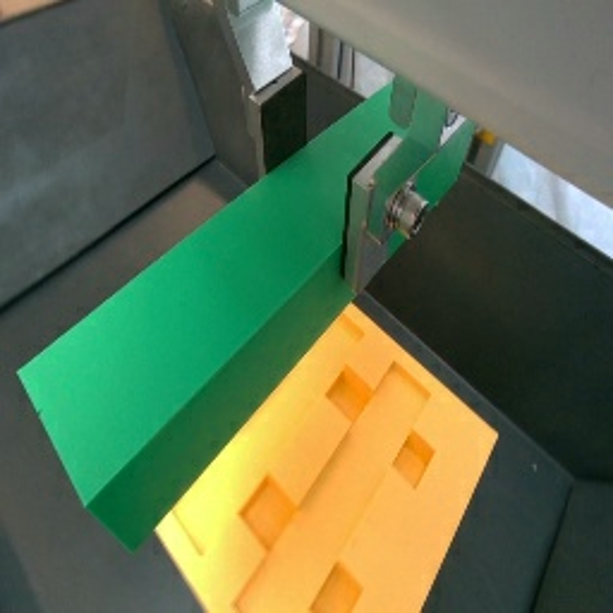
distant one of the spot at (470,233), the spot at (427,353) = the spot at (427,353)
the spot at (142,386) ↔ the spot at (427,353) distance = 37.3 cm
farther from camera (the spot at (142,386) vs the spot at (389,468)) = the spot at (389,468)
camera-to-spot at (214,302) distance = 10.8 cm
farther from camera (the spot at (185,37) vs the spot at (398,209)) = the spot at (185,37)
the spot at (470,233) → the spot at (389,468) length = 17.5 cm
